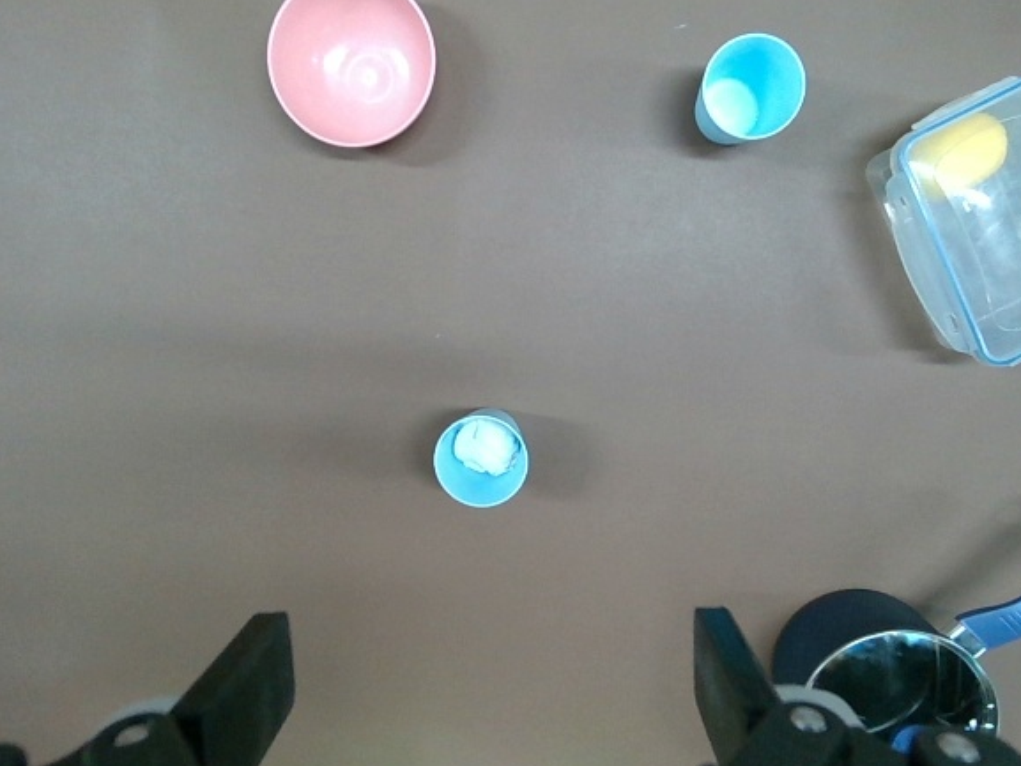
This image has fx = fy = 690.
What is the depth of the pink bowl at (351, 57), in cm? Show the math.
True size ≈ 13.7 cm
Opposite edges: (268, 58), (436, 58)
Apparent size = 436 - 268 = 168 px
Depth = focal length × true size / apparent size = 690 × 13.7 / 168 = 56.3 cm
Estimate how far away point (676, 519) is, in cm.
63.8
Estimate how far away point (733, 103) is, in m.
0.575
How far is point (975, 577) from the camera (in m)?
0.636
